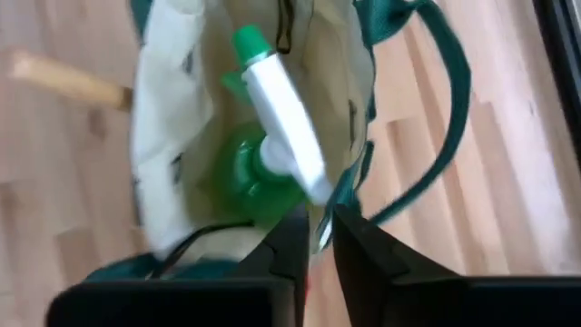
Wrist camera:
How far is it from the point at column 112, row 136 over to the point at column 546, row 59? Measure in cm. ~45.8 centimetres
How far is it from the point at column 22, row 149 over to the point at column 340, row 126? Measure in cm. ~33.8 centimetres
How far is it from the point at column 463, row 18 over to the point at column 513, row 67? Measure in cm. ~7.3 centimetres
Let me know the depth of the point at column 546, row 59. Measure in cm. ~30.5 centimetres
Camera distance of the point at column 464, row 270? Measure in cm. ~29.9 centimetres
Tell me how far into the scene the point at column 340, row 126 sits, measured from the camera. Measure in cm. ~14.7 centimetres
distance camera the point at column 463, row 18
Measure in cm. ~30.6 centimetres
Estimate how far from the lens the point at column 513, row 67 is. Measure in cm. ~30.5 centimetres
